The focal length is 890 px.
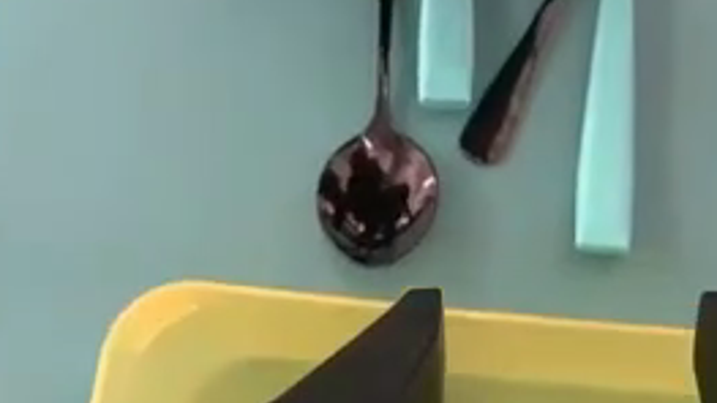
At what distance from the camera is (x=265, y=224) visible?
0.299 m

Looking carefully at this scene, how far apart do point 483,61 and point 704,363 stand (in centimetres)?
22.6

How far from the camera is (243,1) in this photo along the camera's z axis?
325mm

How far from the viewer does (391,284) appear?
0.955 ft

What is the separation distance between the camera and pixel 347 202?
0.291 m

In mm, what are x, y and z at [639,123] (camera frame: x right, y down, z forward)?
(99, -28, 302)

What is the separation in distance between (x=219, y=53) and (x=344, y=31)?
4.4cm

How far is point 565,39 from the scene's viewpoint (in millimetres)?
314

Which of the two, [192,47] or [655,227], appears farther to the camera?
[192,47]

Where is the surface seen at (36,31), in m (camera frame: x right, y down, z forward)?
(-0.110, -0.060, 0.325)

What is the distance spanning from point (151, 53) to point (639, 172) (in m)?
0.175

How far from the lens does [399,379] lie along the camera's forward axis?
0.080 m

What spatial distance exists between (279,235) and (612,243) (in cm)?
10.9

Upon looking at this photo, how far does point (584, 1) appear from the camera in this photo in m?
0.318

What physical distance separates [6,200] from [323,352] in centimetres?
12.1

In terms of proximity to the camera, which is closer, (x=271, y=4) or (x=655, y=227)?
(x=655, y=227)

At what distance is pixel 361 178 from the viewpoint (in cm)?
29.4

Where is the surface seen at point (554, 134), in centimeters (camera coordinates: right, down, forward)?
(6.9, -2.3, 30.3)

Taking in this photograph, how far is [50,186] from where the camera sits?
0.308 metres

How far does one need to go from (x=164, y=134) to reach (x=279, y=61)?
46 millimetres
